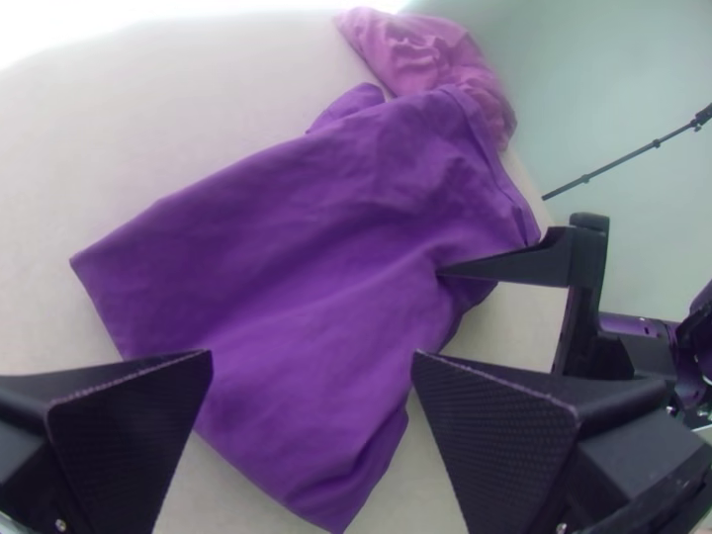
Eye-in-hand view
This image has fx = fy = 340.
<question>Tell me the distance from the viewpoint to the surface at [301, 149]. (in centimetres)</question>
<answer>15.3 centimetres.</answer>
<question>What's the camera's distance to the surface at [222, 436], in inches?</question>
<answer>4.5 inches.</answer>
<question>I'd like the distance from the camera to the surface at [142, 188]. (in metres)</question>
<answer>0.154 metres.</answer>
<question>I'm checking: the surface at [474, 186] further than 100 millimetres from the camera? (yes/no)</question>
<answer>Yes.</answer>
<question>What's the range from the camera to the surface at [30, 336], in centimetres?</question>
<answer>9.9 centimetres.</answer>
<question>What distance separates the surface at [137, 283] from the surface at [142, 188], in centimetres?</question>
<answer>7.1 centimetres.</answer>
